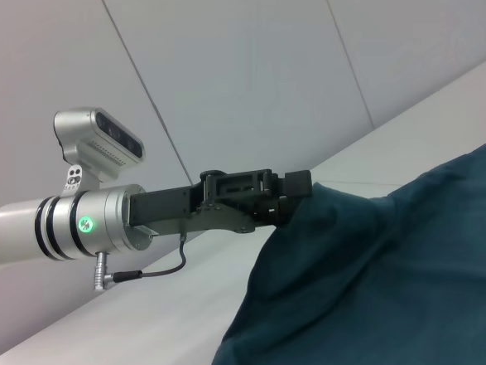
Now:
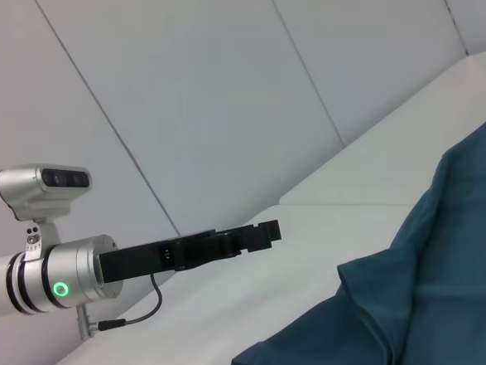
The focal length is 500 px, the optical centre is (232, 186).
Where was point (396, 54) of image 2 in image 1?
[437, 38]
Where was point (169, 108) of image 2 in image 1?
[201, 72]
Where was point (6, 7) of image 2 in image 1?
out of view
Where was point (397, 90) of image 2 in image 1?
[435, 75]
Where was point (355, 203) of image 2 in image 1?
[383, 183]
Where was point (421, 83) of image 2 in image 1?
[460, 71]
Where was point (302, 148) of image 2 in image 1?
[331, 126]
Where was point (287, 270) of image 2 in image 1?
hidden
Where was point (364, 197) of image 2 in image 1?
[393, 177]
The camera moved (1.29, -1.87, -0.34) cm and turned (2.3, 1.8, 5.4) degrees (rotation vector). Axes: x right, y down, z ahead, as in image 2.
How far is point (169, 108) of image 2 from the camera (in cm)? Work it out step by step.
Match in image 1: (201, 72)
Lens distortion: small
Corrected for the turn = (201, 72) rotated by (-2.3, -1.8, -5.4) degrees = (176, 97)
Shift in y = 97 - 108 = -11 px
Pixels from centre = 97 - 186 = -89 px
Depth = (focal length * move down - pixels from centre * move ahead) / shift = (500 * (-1.87) - (-89) * (-0.34)) / (-11) = (-935 - 30.26) / (-11) = -965.26 / (-11) = 87.8 cm
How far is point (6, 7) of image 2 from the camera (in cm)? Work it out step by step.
Match in image 1: out of view, so can't triangulate
Depth ~ 77.0 cm
